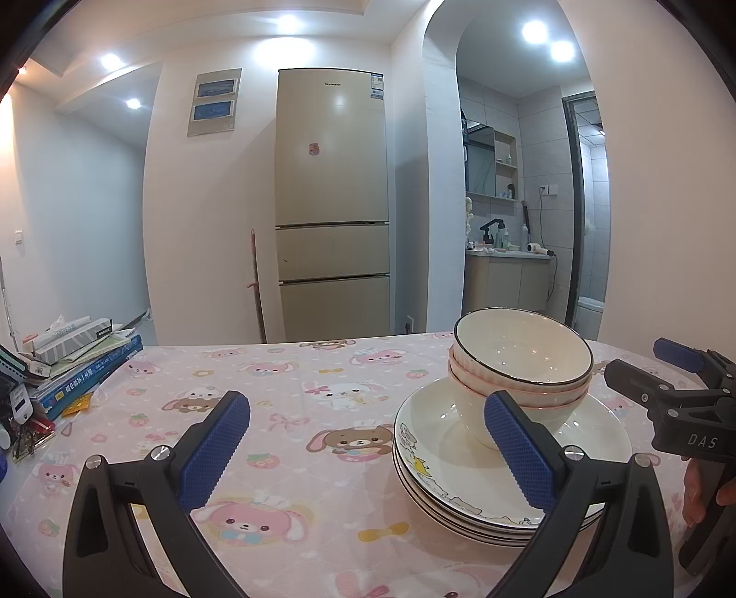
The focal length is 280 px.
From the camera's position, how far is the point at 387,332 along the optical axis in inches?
55.01

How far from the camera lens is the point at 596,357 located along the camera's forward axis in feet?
1.229

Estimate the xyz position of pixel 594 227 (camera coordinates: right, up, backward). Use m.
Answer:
(2.604, 0.950, -2.377)

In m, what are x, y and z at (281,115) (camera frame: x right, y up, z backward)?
(-0.383, 0.865, -0.992)

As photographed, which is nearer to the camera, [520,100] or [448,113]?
[448,113]

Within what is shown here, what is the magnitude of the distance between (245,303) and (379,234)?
0.895 m

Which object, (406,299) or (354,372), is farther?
(406,299)

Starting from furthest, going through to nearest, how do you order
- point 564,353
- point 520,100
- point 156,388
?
1. point 520,100
2. point 156,388
3. point 564,353

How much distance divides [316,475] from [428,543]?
107 millimetres

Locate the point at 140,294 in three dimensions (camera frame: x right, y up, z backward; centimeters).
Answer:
(-291.6, 20.9, -275.4)

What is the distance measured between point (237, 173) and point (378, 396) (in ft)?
5.256

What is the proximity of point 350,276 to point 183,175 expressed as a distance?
48.35 inches

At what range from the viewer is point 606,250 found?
2313mm

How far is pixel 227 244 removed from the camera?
147.9 cm

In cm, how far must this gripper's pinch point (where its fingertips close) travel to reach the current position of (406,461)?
7.5

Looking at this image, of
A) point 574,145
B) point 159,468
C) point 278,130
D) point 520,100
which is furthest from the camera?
point 520,100

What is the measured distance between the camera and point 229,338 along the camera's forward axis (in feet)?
5.280

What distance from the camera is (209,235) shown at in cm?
143.5

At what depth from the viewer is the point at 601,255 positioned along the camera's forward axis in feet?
7.814

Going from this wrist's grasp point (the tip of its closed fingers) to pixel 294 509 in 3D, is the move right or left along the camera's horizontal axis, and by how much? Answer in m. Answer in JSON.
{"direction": "left", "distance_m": 0.054}

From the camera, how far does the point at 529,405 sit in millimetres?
144

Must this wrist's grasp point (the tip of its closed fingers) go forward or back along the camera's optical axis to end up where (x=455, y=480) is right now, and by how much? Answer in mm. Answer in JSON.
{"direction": "forward", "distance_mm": 41}

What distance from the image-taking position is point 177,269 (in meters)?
1.421

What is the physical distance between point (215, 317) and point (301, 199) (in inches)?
36.73

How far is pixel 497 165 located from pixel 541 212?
0.511 metres

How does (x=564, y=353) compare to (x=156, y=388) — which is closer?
(x=564, y=353)

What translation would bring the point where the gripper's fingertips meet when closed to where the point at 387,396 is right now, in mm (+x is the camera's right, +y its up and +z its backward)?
(23, -67, -196)
